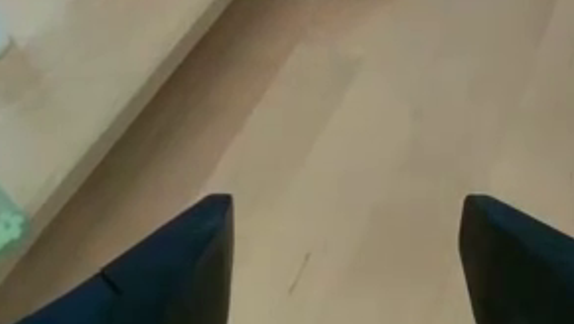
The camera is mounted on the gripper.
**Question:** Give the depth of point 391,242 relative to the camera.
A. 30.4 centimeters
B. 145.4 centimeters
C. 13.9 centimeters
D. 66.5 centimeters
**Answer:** A

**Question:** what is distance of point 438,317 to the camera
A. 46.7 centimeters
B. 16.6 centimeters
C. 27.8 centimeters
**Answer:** C

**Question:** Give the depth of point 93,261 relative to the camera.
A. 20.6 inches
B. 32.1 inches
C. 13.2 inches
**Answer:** C

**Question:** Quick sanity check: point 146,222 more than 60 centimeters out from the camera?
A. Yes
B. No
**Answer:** B

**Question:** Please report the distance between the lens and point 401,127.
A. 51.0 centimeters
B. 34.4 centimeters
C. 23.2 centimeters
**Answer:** B

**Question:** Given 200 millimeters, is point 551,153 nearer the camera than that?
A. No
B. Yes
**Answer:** A

